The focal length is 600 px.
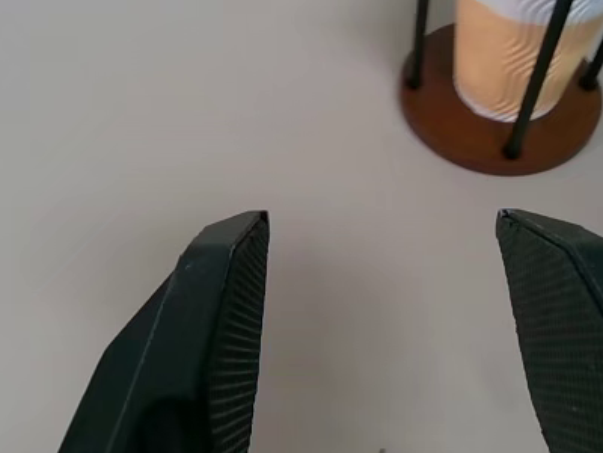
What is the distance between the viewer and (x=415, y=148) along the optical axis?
29.5 centimetres

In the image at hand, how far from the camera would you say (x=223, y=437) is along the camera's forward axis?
0.07 metres

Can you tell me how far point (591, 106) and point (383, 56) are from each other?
0.364ft

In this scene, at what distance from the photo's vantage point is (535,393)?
0.293ft

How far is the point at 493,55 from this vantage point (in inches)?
9.95

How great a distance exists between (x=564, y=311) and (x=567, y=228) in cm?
1.7

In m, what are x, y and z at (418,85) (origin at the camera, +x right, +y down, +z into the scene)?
(0.060, -0.073, 0.301)

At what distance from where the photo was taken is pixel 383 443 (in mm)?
171

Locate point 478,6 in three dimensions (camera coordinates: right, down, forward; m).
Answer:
(0.073, -0.091, 0.238)

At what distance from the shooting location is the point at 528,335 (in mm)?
92

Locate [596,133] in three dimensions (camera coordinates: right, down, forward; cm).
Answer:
(14.9, -4.7, 29.2)

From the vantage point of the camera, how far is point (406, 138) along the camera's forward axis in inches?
11.73

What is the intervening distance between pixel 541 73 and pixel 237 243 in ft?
0.66

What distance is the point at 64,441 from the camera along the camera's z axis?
6.3 centimetres

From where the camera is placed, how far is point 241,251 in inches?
3.16
